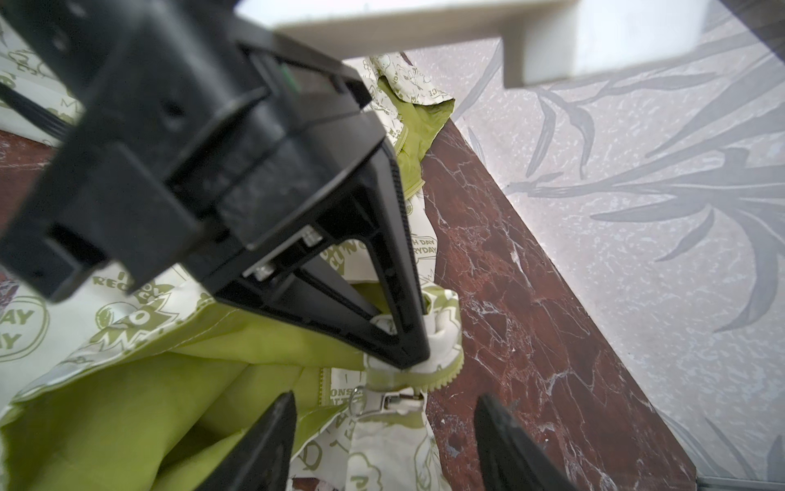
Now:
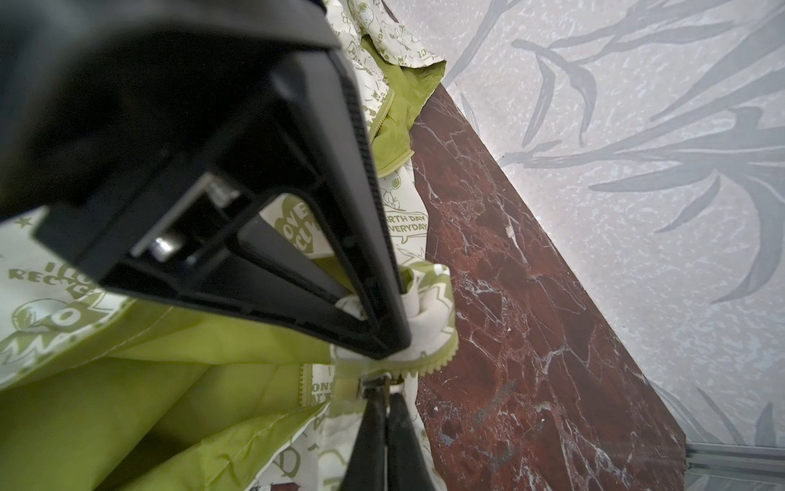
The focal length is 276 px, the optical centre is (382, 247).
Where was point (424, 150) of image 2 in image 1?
[433, 179]
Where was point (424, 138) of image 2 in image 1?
[434, 168]
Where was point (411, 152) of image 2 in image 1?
[422, 182]
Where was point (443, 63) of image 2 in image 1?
[452, 100]
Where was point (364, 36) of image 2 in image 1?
[381, 77]
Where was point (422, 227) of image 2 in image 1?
[432, 250]
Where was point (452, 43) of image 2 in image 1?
[461, 83]
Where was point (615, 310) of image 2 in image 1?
[620, 337]
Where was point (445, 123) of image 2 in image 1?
[453, 154]
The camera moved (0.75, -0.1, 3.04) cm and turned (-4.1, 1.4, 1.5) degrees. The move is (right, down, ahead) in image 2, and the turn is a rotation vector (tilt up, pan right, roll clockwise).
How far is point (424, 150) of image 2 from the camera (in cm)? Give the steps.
In image 1: (433, 179)
Lens distortion: small
With the camera's turn undone = (433, 179) rotated by (4.1, -1.4, -1.5) degrees = (425, 157)
Disparity in y = 157 − 150 = 7 px, too small to triangulate
Depth by eye ≈ 44.4 cm
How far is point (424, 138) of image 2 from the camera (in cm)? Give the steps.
In image 1: (434, 168)
Lens distortion: small
With the camera's turn undone = (434, 168) rotated by (4.1, -1.4, -1.5) degrees = (426, 145)
Disparity in y = 145 − 138 = 7 px, too small to triangulate
Depth by eye ≈ 45.8 cm
